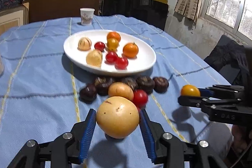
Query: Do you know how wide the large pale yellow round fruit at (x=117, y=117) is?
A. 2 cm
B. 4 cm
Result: B. 4 cm
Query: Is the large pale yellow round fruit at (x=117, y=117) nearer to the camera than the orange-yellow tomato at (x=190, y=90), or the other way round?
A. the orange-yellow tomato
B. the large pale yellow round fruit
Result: B. the large pale yellow round fruit
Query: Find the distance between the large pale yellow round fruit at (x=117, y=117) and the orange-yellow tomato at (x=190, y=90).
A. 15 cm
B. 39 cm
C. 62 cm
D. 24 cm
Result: A. 15 cm
